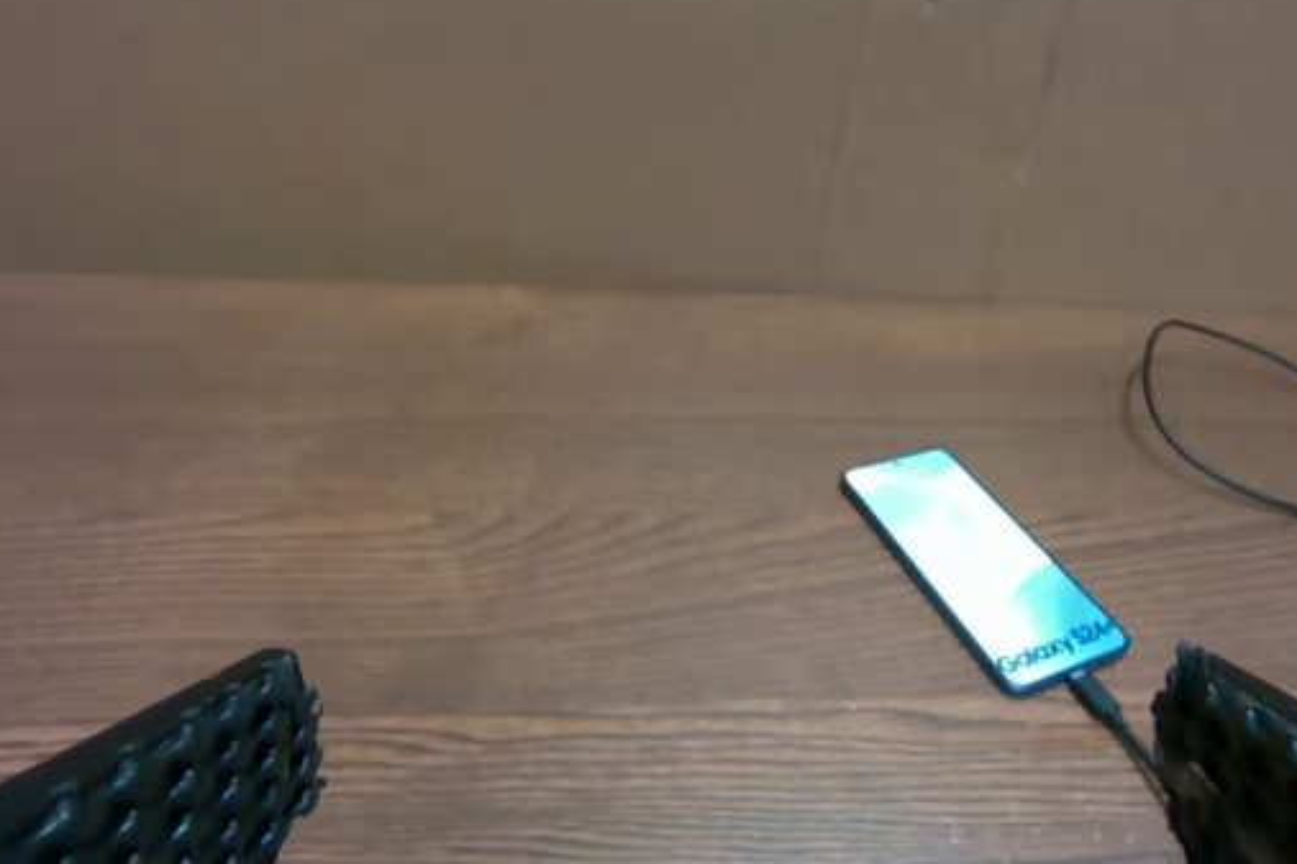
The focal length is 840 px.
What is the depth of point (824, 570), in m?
0.430
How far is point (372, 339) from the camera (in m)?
0.570
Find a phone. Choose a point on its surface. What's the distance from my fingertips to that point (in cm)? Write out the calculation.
Where the fingertips would meet: pixel (705, 699), depth ≈ 9.5 cm
Phone: pixel (983, 565), depth ≈ 43.0 cm
Forward = object depth - fingertip depth = 43.0 - 9.5 = 33.5 cm
Right of the fingertips ≈ 14.0 cm
Down from the fingertips ≈ 4.9 cm
Distance = √(forward² + right² + down²) = √(33.5² + 14.0² + 4.9²) = 36.6 cm
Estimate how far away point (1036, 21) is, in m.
0.572
